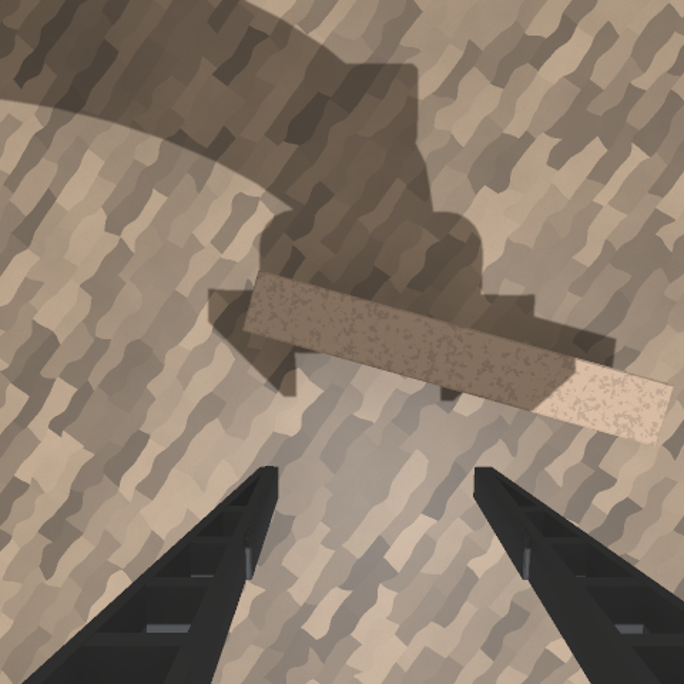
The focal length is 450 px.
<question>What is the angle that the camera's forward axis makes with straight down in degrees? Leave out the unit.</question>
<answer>3</answer>
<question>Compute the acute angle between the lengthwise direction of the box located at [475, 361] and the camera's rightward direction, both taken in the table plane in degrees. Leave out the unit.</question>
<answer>16</answer>
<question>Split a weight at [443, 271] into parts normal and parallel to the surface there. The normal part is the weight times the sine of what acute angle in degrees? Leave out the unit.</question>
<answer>90</answer>
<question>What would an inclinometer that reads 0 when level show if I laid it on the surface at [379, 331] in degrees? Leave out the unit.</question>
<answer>0</answer>
